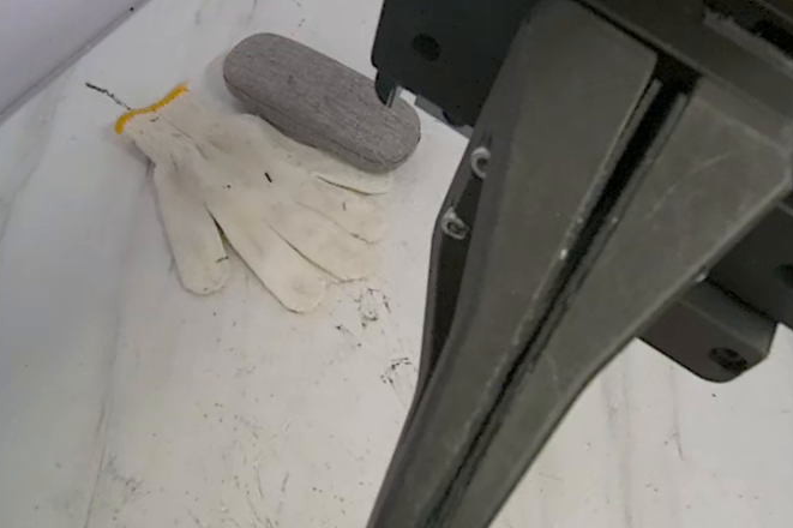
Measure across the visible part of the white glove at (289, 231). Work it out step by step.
Real size ≈ 17.2 cm
Edge pixels: (153, 174), (375, 268)
Apparent size = √((375 - 153)² + (268 - 174)²) = 241 px
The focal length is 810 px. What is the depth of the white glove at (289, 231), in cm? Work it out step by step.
Distance = focal length · real size / apparent size = 810 · 17.2 / 241 = 57.8 cm
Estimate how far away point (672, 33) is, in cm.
12.4
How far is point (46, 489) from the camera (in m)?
0.461
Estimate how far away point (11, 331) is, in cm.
51.4
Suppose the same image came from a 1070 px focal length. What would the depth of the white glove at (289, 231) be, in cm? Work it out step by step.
Distance = focal length · real size / apparent size = 1070 · 17.2 / 241 = 76.4 cm
